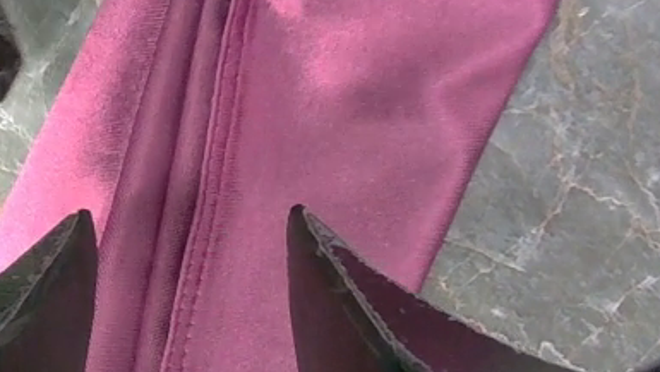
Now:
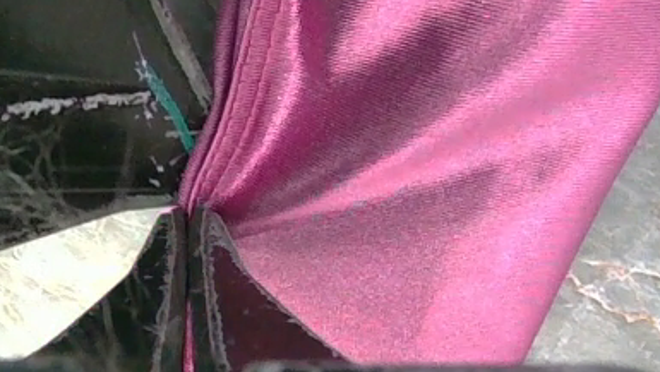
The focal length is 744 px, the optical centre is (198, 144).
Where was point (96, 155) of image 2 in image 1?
moved
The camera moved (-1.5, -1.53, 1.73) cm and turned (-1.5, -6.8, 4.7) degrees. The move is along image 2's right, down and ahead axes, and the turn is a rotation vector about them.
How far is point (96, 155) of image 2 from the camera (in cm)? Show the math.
Match in image 1: it moved, so can't triangulate
Depth ≈ 12.8 cm
